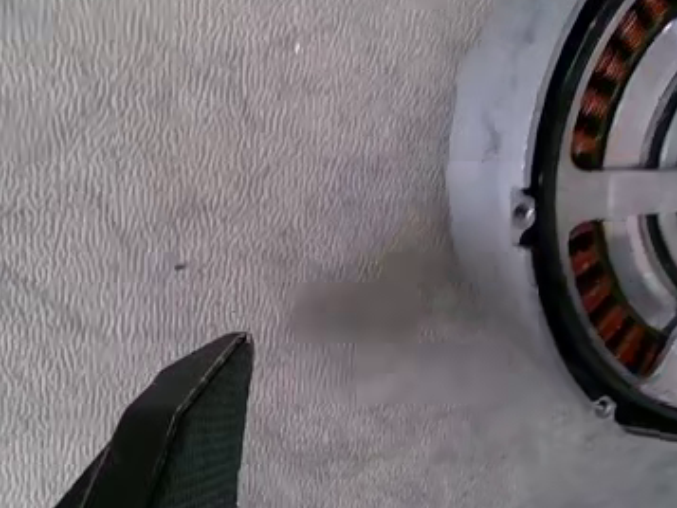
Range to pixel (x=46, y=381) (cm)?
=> 11.3 centimetres
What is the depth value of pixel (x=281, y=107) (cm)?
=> 11.5 centimetres
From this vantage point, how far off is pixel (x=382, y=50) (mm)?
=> 117 millimetres
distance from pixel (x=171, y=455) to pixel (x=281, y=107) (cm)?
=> 5.8 centimetres
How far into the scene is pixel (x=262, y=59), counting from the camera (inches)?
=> 4.4 inches
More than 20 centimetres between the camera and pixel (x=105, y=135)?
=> Nope
